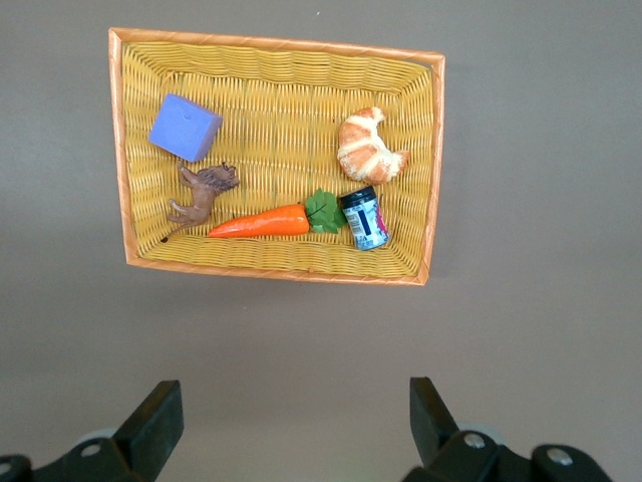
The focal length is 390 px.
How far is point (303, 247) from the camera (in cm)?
54.5
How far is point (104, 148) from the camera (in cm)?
53.3
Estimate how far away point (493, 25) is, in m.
0.506
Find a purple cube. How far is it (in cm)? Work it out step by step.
Location: (186, 128)
Opposite edges: (158, 115), (212, 141)
Size in pixels = √((212 − 158)² + (141 − 115)²) = 60 px
Real size ≈ 6.9 cm
Distance = focal length × real size / size in pixels = 390 × 6.9 / 60 = 44.9 cm
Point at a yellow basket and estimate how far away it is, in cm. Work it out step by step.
Location: (284, 94)
Opposite edges: (115, 148), (440, 170)
Size in pixels = √((440 − 115)² + (170 − 148)²) = 326 px
Real size ≈ 39.5 cm
Distance = focal length × real size / size in pixels = 390 × 39.5 / 326 = 47.3 cm
